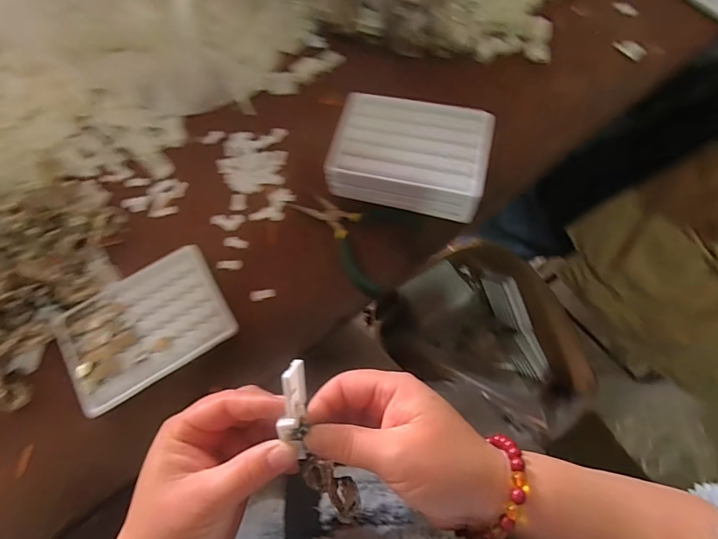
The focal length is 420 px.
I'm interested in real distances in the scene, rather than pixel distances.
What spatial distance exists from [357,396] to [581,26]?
49.8 cm

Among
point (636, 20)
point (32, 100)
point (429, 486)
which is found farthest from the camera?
point (636, 20)

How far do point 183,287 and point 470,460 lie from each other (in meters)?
0.274

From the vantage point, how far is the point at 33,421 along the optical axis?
34.1 cm

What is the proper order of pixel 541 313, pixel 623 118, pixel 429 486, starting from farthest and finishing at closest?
pixel 541 313 > pixel 623 118 > pixel 429 486

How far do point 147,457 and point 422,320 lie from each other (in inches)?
27.10

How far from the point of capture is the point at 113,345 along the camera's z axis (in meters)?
0.351

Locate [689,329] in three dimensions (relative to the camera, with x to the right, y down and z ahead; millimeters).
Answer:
(422, 76, 534)

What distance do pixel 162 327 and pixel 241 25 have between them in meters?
0.328

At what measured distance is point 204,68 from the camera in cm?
41.8

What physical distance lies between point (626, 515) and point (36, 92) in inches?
22.36

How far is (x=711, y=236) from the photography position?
504mm

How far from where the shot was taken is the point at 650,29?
1.586 ft

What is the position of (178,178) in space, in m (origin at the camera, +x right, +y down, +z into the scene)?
(-0.182, -0.092, 0.421)

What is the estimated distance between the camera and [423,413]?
0.231 m

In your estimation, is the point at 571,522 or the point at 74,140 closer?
the point at 571,522

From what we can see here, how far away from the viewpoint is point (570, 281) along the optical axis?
2.324 feet

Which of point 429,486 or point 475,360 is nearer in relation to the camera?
point 429,486

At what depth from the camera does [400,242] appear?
1.300 feet

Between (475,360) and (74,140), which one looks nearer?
(74,140)

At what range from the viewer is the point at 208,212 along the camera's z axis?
1.337 ft

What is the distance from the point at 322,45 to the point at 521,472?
18.48 inches

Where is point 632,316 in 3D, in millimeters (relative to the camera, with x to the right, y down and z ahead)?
(400, 69, 610)
